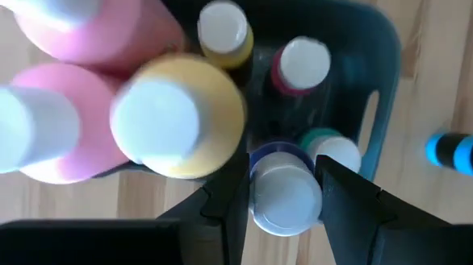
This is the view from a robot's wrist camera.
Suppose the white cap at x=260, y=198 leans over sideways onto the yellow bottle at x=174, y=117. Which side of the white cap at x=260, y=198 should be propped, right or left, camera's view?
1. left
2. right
1. left

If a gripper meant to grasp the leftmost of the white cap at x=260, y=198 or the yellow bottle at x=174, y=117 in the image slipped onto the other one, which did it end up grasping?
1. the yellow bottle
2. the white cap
2. the white cap

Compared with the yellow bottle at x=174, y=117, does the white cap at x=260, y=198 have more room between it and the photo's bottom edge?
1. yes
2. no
2. no

